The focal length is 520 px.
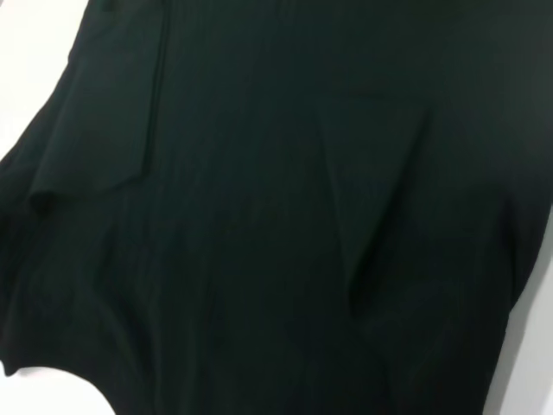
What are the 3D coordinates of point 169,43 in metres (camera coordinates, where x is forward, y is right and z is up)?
(0.409, -0.087, 0.128)

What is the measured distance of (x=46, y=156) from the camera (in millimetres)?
452

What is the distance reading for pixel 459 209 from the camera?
0.231 metres

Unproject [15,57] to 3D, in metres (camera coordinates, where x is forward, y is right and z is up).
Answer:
(0.602, -0.304, 0.172)

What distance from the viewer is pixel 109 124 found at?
415mm

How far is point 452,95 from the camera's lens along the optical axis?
0.820ft

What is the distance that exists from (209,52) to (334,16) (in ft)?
0.343

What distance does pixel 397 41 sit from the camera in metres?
0.278

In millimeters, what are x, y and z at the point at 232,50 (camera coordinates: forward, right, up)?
(361, -34, 108)

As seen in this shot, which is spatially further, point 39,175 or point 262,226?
point 39,175

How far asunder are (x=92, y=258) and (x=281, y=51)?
0.623 feet

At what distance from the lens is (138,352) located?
12.58 inches

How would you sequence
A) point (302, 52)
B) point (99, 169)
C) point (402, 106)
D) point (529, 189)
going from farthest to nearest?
point (99, 169) → point (302, 52) → point (402, 106) → point (529, 189)

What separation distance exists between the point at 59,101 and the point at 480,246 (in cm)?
39.8

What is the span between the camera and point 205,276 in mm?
298

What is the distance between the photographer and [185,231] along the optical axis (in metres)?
0.322

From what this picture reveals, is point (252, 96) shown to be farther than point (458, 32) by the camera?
Yes

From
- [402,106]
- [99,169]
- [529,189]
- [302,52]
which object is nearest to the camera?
[529,189]

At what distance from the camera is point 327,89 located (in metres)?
0.296

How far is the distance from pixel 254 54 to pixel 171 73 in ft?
0.262

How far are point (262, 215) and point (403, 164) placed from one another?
8.5 centimetres

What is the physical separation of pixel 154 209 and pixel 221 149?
62 mm
